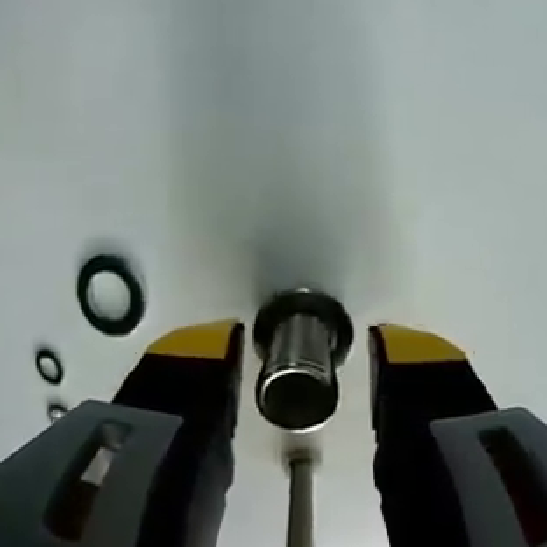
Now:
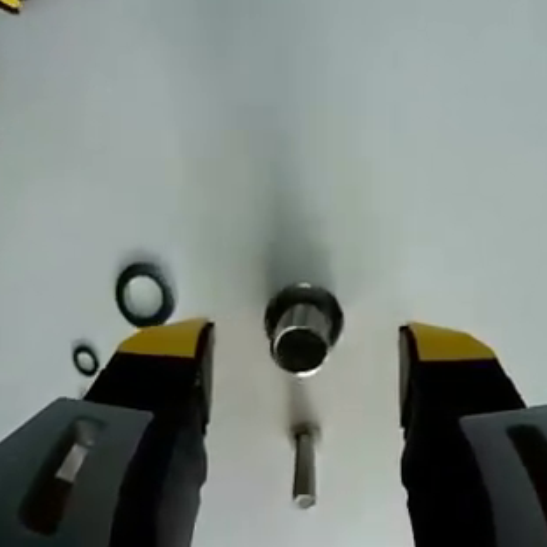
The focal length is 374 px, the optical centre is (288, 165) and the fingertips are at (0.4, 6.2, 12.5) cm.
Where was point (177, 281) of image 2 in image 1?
[149, 279]
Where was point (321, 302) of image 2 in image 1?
[324, 312]
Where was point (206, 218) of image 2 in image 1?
[182, 202]
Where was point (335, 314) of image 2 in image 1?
[342, 327]
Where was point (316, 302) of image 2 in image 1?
[318, 312]
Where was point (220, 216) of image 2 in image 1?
[199, 200]
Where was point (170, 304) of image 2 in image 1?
[140, 305]
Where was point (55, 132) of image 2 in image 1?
[19, 100]
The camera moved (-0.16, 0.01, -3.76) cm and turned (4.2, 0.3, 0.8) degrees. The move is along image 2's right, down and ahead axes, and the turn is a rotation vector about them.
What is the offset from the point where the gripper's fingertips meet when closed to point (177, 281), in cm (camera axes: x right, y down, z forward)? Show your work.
In image 1: (149, 279)
Lens distortion: too large to triangulate
Depth ≈ 17.6 cm
Right of the camera ≈ -5.6 cm
Down from the camera ≈ 5.8 cm
Offset = (right, down, depth) - fingertips = (-5.6, 5.8, 17.6) - (0.4, 6.2, 12.5) = (-6.0, -0.4, 5.1) cm
Would the fingertips close on that exact spot? no
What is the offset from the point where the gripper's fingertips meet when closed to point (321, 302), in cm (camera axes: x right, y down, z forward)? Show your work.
In image 1: (324, 312)
Lens distortion: small
Corrected for the turn = (324, 312) rotated by (-4.2, -0.3, -0.8) degrees = (325, 344)
Parallax in y = 344 - 302 = 42 px
Pixels from centre = 344 - 165 = 179 px
Depth = (focal length · move down - pixels from centre · move ahead) / parallax = (374 · 0.01 - 179 · (-3.76)) / 42 = (3.74 - (-673.04)) / 42 = 676.78 / 42 = 16.1 cm
Right of the camera ≈ 1.5 cm
Down from the camera ≈ 6.2 cm
Offset = (right, down, depth) - fingertips = (1.5, 6.2, 16.1) - (0.4, 6.2, 12.5) = (1.1, 0.0, 3.6) cm
Would the fingertips close on that exact spot? no
